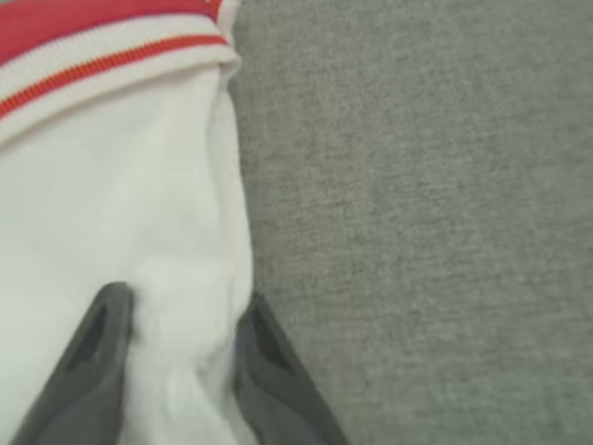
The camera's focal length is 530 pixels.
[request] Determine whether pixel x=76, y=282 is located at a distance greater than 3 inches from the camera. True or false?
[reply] true
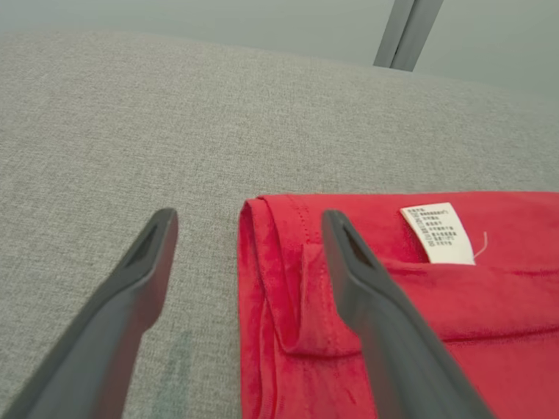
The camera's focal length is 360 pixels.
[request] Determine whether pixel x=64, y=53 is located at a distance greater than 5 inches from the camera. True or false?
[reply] true
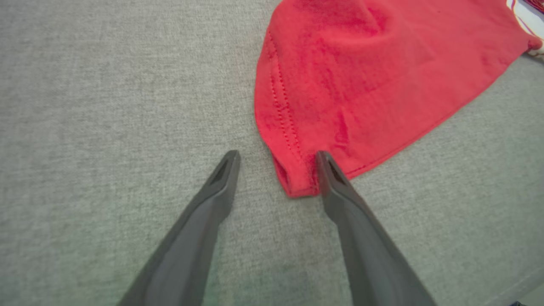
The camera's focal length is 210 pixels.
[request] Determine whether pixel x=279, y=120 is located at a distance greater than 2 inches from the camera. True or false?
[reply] true
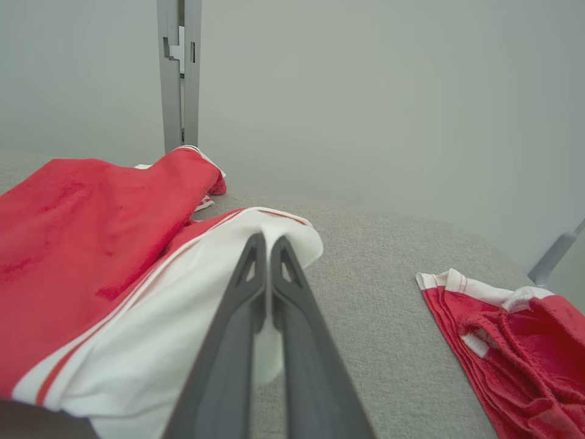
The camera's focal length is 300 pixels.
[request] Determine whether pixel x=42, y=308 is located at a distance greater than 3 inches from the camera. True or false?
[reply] true
